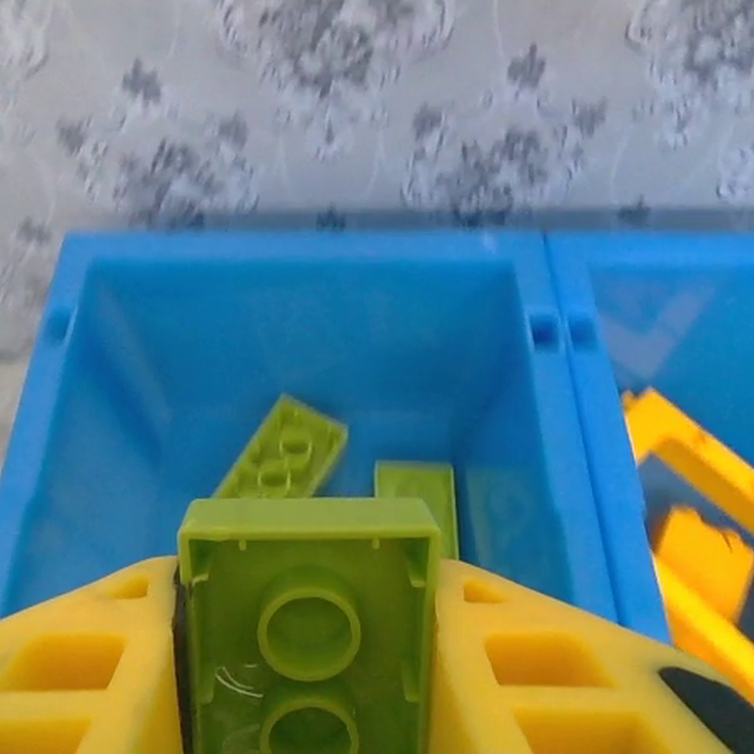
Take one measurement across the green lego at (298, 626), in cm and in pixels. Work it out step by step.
Actual size ≈ 2.8 cm
Endpoints: (187, 626), (432, 626)
Size in the image = 432 − 187 = 245 px
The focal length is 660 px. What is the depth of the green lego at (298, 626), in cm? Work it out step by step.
Depth = focal length × actual size ÷ size in the image = 660 × 2.8 ÷ 245 = 7.5 cm
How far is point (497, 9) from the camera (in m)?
0.179
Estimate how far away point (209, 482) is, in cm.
28.0
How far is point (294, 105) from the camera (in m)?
0.206
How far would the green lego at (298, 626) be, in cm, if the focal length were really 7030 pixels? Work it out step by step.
Depth = focal length × actual size ÷ size in the image = 7030 × 2.8 ÷ 245 = 80.3 cm
